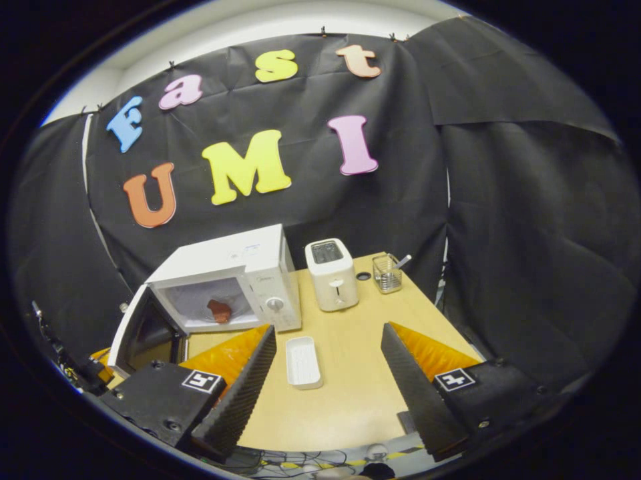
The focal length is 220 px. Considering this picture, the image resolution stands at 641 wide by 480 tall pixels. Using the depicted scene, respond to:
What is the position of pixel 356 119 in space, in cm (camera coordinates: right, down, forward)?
(15.5, -60.4, 78.9)

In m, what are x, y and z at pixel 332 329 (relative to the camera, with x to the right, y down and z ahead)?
(0.033, 0.272, 0.525)

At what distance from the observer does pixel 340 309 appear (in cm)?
60.0

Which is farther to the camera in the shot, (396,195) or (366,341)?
(396,195)

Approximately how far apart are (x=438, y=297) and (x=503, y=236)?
73.7cm

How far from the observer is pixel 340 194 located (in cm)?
88.8

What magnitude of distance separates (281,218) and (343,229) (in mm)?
280

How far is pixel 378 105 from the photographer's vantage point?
2.471 feet

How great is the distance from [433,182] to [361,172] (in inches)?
14.47

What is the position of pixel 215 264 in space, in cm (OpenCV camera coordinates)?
(-26.4, 6.8, 48.7)

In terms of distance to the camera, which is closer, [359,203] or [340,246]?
[340,246]

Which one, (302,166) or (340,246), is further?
(302,166)

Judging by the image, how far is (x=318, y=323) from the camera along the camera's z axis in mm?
561

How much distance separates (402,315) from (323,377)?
0.281 m

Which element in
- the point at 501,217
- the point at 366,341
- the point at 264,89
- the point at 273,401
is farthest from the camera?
the point at 264,89

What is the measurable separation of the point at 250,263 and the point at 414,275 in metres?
0.920

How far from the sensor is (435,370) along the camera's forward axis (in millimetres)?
72

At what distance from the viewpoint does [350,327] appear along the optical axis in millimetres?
522

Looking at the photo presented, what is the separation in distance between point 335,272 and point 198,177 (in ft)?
2.516

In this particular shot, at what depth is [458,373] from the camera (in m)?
0.060

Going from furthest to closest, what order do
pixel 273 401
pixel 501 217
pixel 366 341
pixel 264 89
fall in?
pixel 264 89 > pixel 501 217 > pixel 366 341 > pixel 273 401

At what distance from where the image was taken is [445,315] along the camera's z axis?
3.707 ft

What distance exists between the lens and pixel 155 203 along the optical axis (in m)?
0.784
